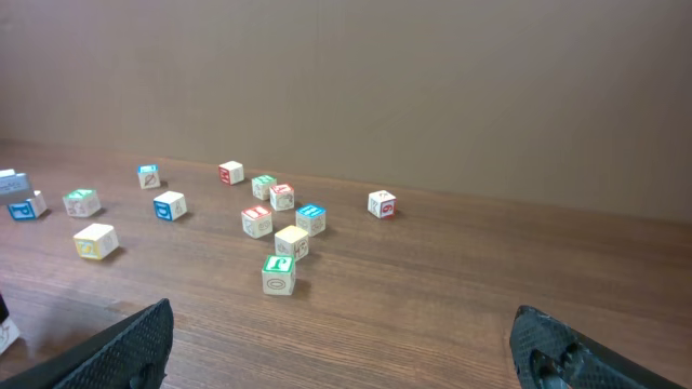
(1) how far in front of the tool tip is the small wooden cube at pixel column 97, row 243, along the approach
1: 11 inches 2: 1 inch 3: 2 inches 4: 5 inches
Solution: 1
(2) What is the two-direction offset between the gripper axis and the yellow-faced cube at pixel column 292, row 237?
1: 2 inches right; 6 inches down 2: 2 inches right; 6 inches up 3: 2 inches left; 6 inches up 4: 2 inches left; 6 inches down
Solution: 4
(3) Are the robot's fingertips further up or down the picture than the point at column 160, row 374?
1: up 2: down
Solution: 1
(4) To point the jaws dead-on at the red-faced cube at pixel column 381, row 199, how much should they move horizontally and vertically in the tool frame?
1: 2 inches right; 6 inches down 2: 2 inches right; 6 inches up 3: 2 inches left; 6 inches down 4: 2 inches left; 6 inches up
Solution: 1
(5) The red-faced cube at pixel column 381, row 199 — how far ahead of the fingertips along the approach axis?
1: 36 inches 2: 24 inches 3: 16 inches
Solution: 3
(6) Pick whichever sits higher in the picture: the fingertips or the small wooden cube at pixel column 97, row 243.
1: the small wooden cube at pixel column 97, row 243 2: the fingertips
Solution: 1
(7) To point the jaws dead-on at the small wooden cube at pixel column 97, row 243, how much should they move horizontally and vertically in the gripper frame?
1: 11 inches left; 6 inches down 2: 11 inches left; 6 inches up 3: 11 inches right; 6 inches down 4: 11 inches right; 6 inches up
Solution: 1
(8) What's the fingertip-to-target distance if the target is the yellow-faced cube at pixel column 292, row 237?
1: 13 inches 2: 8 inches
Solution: 1
